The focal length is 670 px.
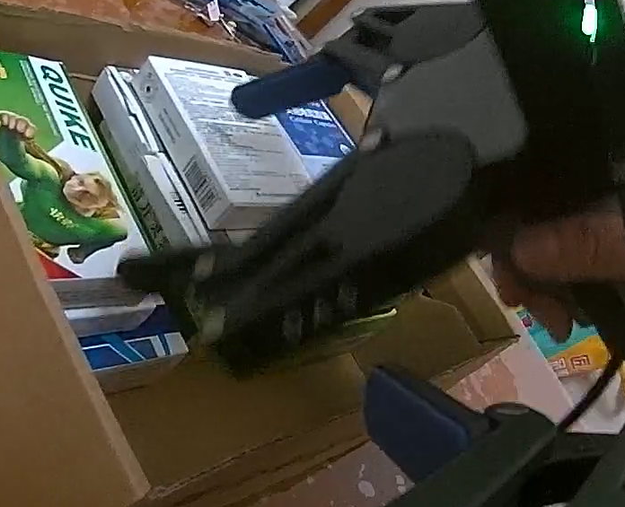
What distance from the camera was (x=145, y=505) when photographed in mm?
168

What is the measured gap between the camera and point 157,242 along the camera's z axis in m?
0.284

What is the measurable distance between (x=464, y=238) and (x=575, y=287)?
74 millimetres

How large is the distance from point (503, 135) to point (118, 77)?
0.224 metres

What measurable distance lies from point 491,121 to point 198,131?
161 millimetres

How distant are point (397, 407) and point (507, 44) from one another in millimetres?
86

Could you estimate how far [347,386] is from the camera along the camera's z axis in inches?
16.98

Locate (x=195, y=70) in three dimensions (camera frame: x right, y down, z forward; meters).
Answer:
(-0.060, -0.096, 0.340)

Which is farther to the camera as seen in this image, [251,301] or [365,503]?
[365,503]

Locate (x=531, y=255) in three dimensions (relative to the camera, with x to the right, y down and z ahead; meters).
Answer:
(0.072, 0.001, 0.211)

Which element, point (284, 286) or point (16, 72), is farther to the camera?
point (16, 72)

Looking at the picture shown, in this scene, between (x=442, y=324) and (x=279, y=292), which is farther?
(x=442, y=324)

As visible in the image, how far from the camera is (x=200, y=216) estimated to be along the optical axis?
30.4 centimetres

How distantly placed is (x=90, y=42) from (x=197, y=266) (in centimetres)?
17.0

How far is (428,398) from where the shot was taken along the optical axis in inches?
5.00

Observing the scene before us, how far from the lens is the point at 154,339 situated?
0.967ft

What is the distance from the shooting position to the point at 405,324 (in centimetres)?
42.7

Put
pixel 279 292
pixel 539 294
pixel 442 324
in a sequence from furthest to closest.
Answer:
pixel 442 324, pixel 539 294, pixel 279 292

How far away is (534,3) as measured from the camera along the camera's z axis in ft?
0.462

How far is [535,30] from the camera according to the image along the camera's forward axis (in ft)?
0.477

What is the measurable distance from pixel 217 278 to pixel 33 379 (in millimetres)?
62

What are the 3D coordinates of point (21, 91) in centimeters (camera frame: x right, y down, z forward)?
(-12.5, -7.0, 26.5)

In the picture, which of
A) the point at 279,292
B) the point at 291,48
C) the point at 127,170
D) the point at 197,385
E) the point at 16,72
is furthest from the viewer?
the point at 291,48
